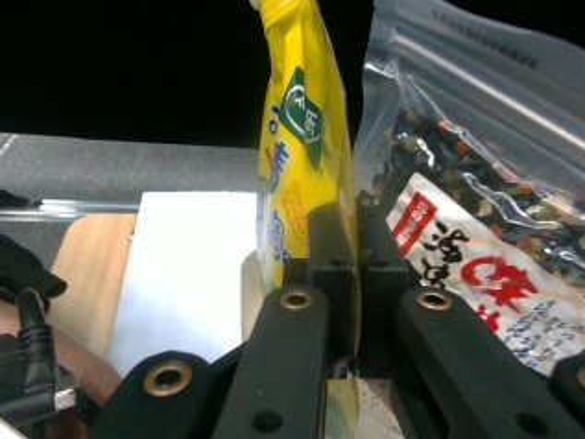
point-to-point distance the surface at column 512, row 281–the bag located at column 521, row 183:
0.042 m.
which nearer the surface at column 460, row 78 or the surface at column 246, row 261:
The surface at column 460, row 78.
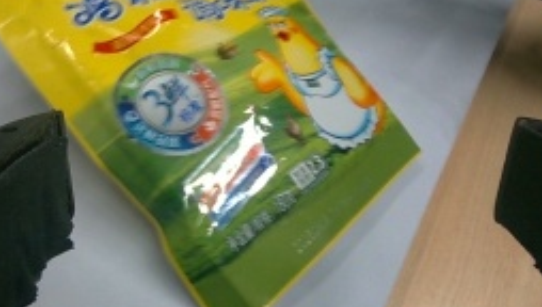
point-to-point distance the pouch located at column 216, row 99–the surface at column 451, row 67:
0.201 m.
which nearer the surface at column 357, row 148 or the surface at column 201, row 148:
The surface at column 201, row 148.
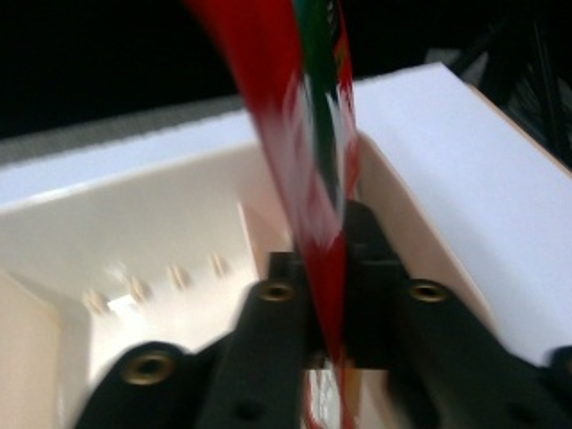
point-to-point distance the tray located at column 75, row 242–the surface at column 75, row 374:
0.076 m.
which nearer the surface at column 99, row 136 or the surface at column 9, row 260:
The surface at column 9, row 260.
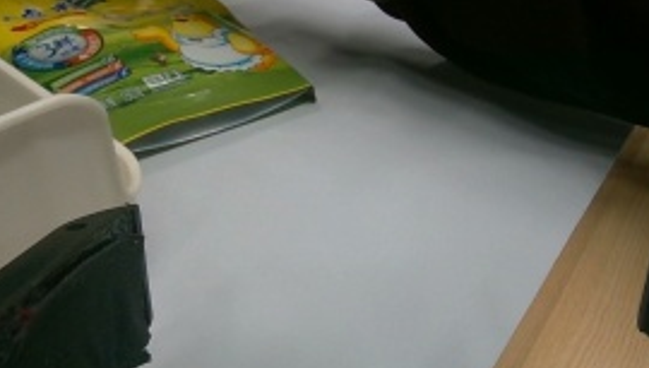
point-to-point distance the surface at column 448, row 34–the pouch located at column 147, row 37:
0.161 m.
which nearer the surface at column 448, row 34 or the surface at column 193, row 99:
The surface at column 193, row 99.
